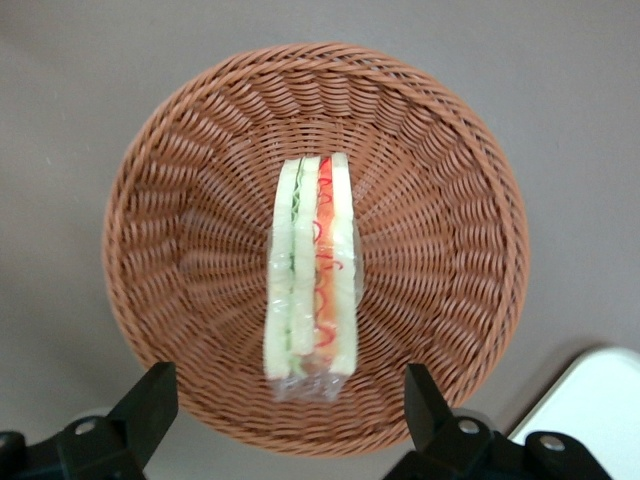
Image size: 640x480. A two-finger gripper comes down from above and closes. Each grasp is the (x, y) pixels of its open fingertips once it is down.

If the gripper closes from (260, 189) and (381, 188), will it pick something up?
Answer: No

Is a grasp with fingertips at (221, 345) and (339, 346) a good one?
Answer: No

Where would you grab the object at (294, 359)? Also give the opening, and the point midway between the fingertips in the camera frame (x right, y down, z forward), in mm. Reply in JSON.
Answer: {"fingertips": [[252, 303], [371, 289]], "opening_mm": 70, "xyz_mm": [-7, 30, 225]}

